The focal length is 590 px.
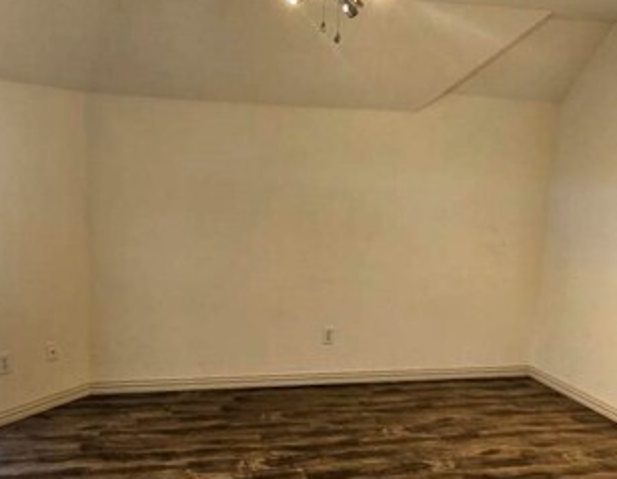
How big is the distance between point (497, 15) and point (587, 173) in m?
1.30

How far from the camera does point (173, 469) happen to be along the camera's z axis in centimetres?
286

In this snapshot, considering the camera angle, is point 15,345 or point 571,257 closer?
point 15,345

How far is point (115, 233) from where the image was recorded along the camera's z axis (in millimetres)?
3736

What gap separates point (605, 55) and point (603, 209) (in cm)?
95

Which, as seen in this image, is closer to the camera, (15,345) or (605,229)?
(15,345)

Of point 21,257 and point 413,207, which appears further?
point 413,207

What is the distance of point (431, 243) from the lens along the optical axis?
14.1 feet

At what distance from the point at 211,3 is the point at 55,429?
98.5 inches

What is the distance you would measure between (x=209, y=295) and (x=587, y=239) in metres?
2.55

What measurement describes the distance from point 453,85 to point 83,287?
2.73 metres

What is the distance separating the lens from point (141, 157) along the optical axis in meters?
3.73

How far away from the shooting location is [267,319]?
4.07m

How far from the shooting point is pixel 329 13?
3.31m

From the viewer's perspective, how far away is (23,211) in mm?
3275

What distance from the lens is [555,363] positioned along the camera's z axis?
14.1 ft

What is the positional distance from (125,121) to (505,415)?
302 cm

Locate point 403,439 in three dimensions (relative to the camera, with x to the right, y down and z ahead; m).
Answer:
(0.53, 1.14, 3.32)

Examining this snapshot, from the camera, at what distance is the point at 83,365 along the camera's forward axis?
373cm

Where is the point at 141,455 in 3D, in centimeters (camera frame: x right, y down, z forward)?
(-88, 114, 299)

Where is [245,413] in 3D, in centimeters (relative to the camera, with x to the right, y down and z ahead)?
(-40, 109, 360)
